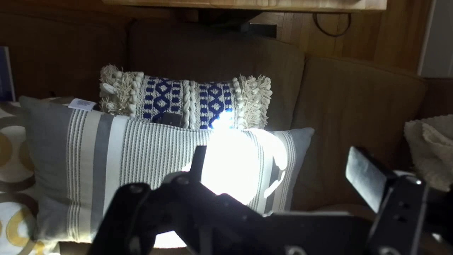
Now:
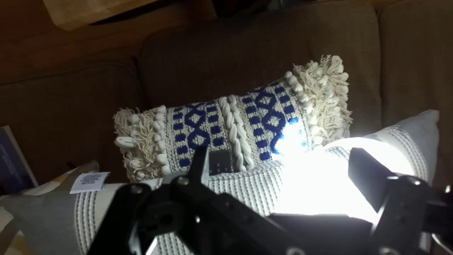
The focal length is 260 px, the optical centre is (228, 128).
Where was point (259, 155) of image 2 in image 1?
[200, 126]
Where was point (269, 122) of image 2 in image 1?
[212, 106]
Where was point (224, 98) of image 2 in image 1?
[187, 81]
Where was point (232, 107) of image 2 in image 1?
[191, 89]
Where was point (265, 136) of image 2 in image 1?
[207, 114]
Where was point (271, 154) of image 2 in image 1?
[208, 127]
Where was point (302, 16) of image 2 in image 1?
[256, 44]
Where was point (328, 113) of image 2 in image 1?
[252, 112]
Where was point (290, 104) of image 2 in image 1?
[230, 98]
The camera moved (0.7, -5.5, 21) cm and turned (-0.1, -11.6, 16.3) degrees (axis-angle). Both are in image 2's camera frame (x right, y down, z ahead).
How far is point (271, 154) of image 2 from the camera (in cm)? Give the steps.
Same point in image 1: (208, 127)
Lens distortion: small
With the camera's turn undone = (208, 127) rotated by (0.1, 11.6, -16.3) degrees = (261, 125)
Disparity in y = 125 - 154 = -29 px
Pixels from centre = 125 - 128 = -3 px
Depth = (focal length * move down - pixels from centre * move ahead) / disparity = (260 * (-5.5) - (-3) * 21) / (-29) = (-1430 - (-63)) / (-29) = -1367 / (-29) = 47.1 cm
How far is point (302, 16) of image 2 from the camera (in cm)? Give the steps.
Same point in image 1: (256, 44)
Lens distortion: small
With the camera's turn undone = (256, 44) rotated by (0.1, 11.6, -16.3) degrees = (284, 28)
Disparity in x = 284 - 302 = -18 px
Pixels from centre = 284 - 228 = 56 px
Depth = (focal length * move right - pixels from centre * move ahead) / disparity = (260 * 0.7 - 56 * 21) / (-18) = (182 - 1176) / (-18) = -994 / (-18) = 55.2 cm
